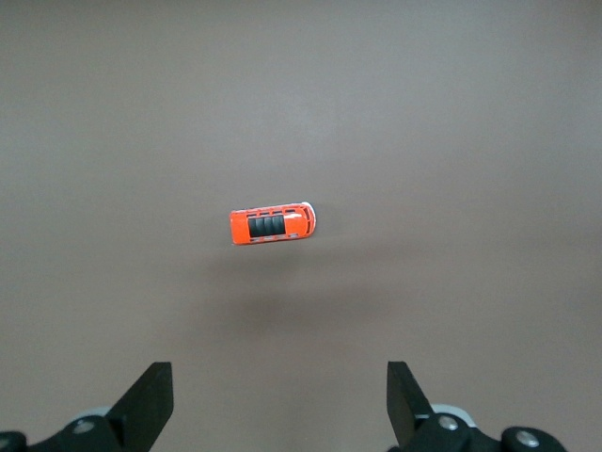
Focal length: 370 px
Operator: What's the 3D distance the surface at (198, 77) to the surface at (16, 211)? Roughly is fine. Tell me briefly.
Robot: ~35 cm
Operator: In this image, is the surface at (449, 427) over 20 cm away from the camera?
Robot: No
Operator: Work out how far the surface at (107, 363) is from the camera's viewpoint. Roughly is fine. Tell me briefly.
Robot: Approximately 60 cm.
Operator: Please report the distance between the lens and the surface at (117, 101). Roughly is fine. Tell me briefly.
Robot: Roughly 54 cm from the viewpoint.
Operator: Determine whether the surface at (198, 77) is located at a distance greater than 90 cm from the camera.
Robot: No
